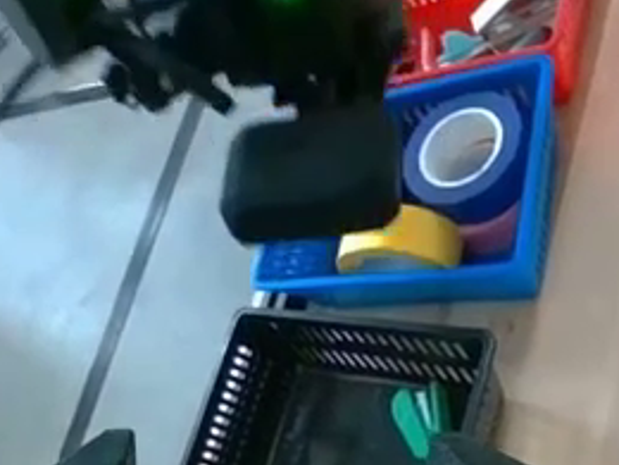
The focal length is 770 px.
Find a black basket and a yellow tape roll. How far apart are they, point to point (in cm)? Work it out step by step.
Black basket: at (298, 449), depth ≈ 43.4 cm
Yellow tape roll: at (415, 244), depth ≈ 36.7 cm
Offset in the image plane ≈ 11.7 cm
Depth offset = 43.4 - 36.7 = 6.7 cm
Straight-line distance = sqrt(offset in the image plane^2 + depth offset^2) = sqrt(11.7^2 + 6.7^2) = 13.5 cm
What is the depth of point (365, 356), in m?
0.403
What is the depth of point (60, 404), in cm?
201.4
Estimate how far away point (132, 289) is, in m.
1.978
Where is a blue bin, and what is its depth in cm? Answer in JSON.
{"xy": [384, 289], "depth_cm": 38.1}
